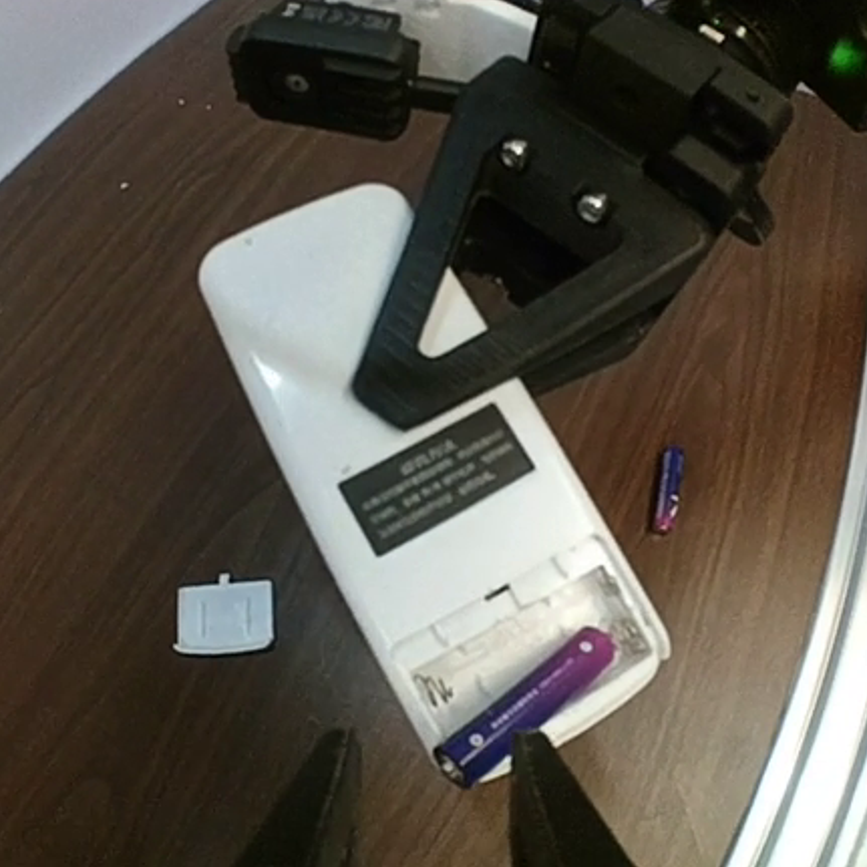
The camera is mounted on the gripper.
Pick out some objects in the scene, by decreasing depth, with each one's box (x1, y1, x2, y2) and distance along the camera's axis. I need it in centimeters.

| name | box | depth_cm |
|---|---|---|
| purple battery | [652, 447, 684, 535] | 30.3 |
| purple battery | [435, 628, 616, 789] | 11.6 |

